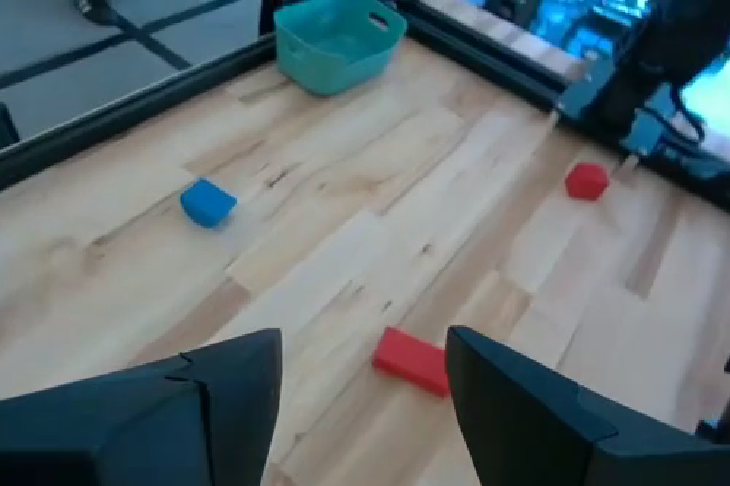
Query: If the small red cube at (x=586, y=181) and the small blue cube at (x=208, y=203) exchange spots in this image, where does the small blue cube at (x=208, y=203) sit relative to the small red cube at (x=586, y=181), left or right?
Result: Right.
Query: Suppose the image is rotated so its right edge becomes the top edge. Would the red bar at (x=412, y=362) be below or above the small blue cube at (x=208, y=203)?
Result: Above.
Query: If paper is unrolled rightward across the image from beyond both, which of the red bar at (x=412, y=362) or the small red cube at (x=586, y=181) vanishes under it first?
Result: The red bar.
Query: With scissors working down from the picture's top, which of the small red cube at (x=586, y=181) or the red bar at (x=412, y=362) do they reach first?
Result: The small red cube.
